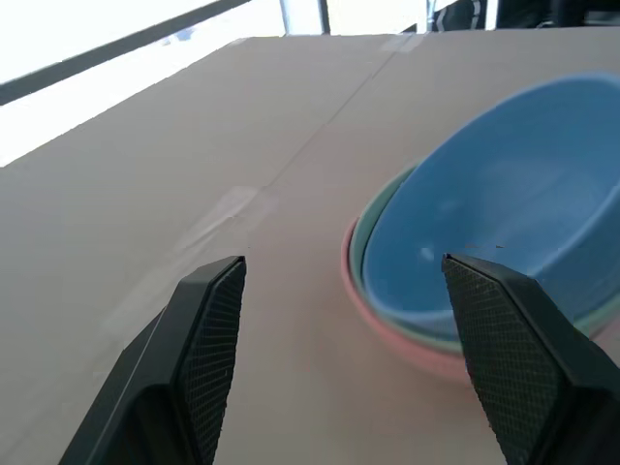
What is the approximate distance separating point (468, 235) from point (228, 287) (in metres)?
0.185

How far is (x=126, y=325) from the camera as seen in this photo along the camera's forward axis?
0.267m

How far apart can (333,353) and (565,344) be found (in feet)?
0.560

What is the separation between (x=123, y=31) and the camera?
2.779 ft

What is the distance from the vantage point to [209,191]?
14.87 inches

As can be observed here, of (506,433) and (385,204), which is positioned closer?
(506,433)

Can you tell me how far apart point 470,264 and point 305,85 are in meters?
0.507

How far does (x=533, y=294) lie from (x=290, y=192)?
0.293 metres

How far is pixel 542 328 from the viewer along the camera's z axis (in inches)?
2.50

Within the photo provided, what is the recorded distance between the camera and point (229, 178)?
1.277 ft

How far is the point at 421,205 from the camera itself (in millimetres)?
235

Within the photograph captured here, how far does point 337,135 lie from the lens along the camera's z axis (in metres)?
0.421

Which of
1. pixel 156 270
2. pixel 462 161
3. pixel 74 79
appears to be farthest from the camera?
pixel 74 79

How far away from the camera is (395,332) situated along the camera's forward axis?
175 mm

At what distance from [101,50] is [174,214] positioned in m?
0.679

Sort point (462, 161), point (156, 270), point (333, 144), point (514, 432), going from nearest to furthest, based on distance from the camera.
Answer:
1. point (514, 432)
2. point (462, 161)
3. point (156, 270)
4. point (333, 144)

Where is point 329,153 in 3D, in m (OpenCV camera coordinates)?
(0.020, -0.083, 0.393)

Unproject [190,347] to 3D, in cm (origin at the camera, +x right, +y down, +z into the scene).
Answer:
(-2.0, 1.9, 6.3)

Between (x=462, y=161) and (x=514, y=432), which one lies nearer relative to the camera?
(x=514, y=432)

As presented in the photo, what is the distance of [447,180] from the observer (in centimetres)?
23.1

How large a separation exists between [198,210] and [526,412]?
329mm

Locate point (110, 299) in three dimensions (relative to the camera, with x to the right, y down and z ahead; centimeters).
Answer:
(-15.1, 5.0, 28.8)

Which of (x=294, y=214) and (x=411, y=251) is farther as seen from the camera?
(x=294, y=214)
